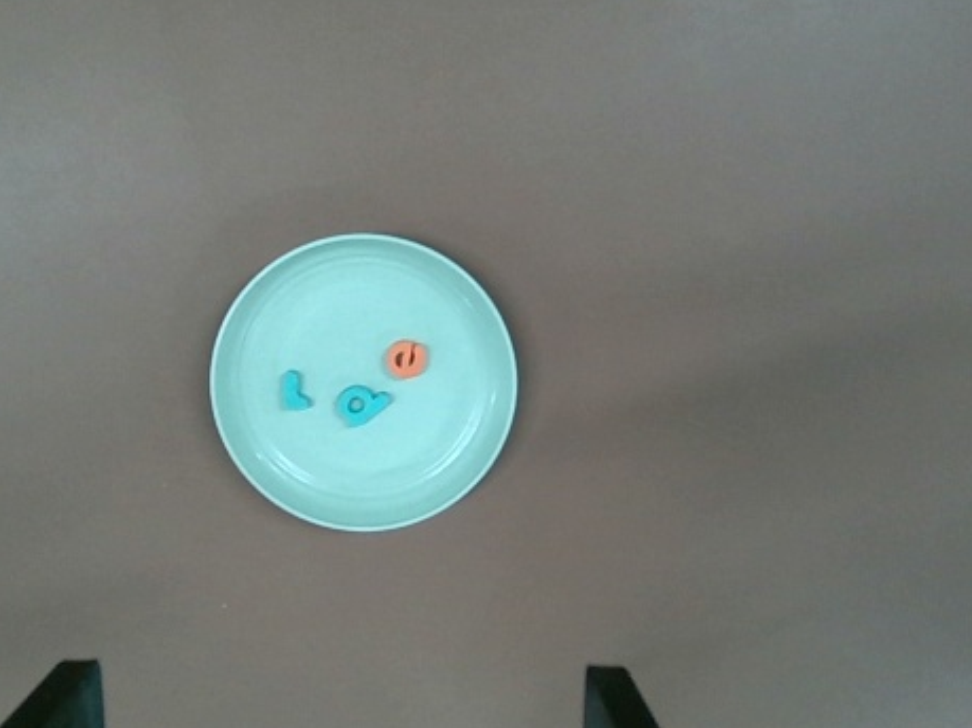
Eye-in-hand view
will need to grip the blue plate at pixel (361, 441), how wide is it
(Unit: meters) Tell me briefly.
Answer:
About 0.198 m across.
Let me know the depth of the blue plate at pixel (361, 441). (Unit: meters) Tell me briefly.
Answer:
It's 0.564 m away.
